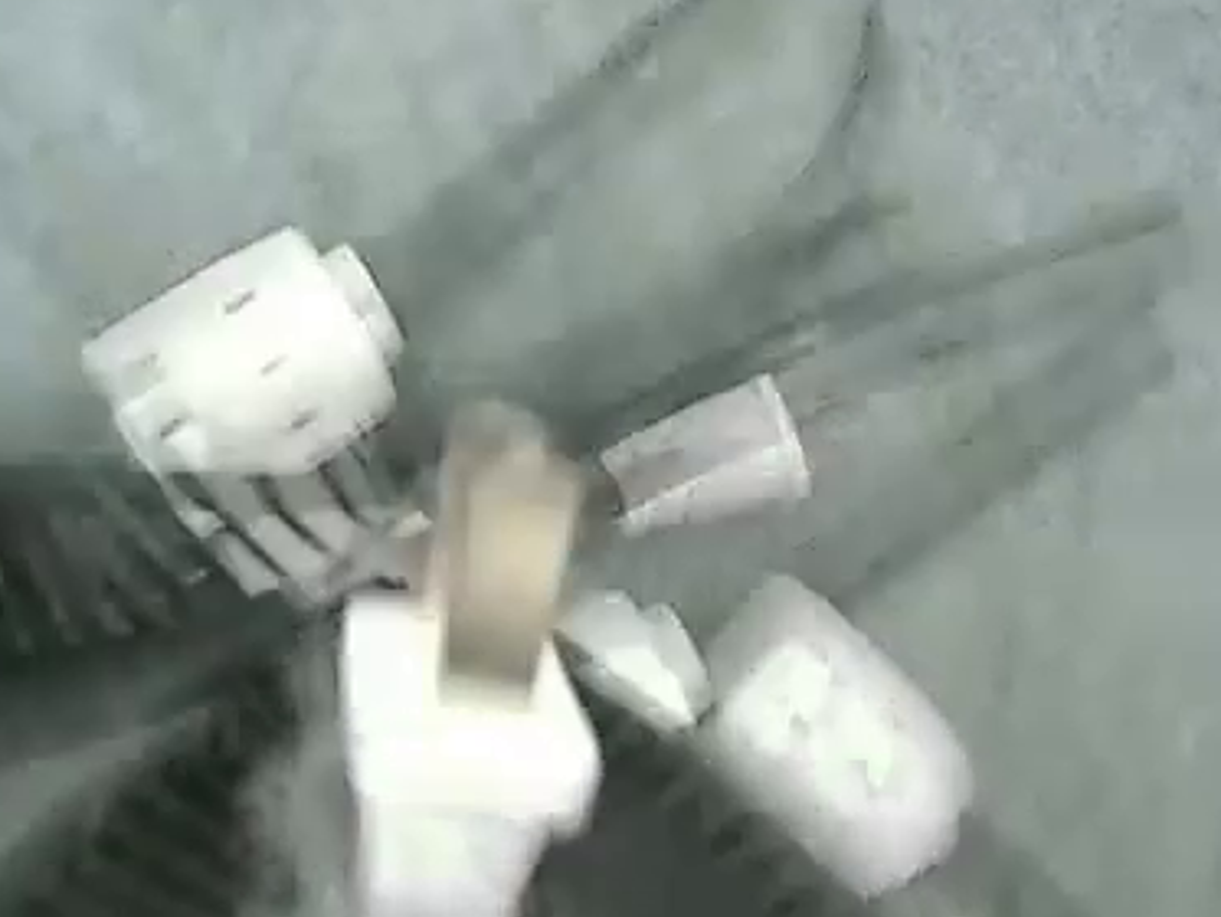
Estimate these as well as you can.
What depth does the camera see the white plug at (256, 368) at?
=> About 27.3 centimeters.
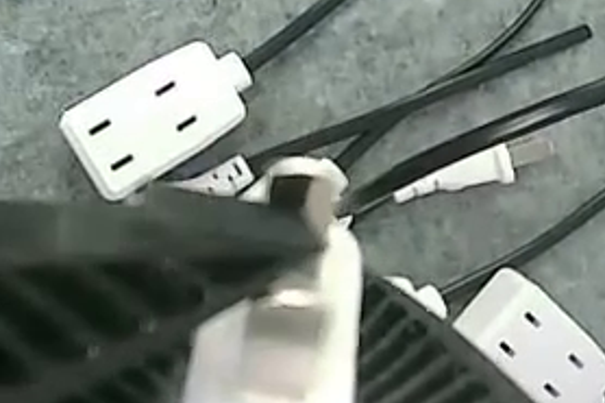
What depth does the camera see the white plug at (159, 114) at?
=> About 28.5 centimeters.
